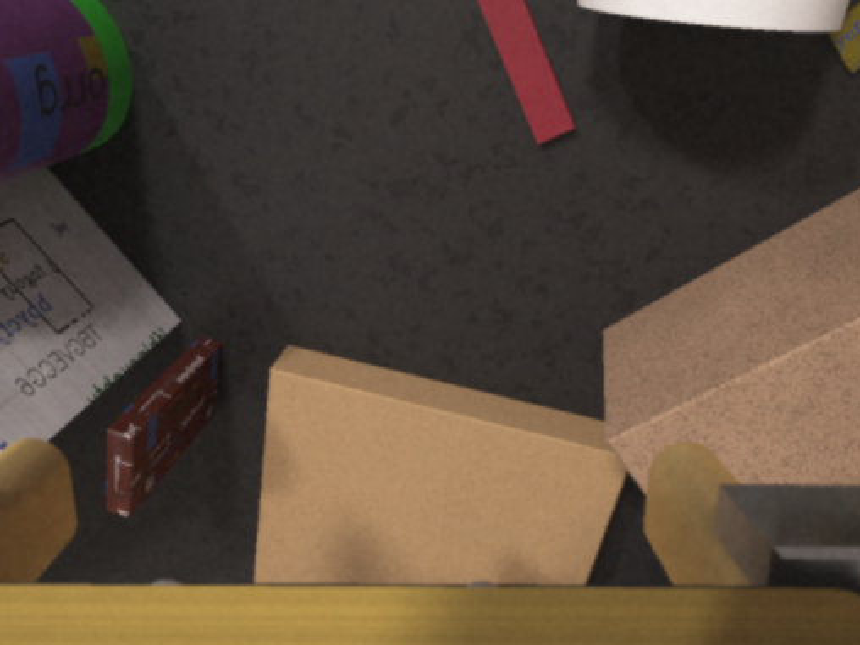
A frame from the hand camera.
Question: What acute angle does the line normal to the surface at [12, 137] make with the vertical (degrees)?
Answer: around 90 degrees

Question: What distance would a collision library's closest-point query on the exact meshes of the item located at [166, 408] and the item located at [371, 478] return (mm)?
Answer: around 28 mm

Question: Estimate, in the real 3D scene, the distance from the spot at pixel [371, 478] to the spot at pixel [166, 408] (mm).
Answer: around 83 mm

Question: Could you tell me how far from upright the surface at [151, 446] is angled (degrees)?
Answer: around 0 degrees

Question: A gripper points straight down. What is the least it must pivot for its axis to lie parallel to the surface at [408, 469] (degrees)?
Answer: around 90 degrees

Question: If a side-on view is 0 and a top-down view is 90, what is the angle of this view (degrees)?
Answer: around 63 degrees

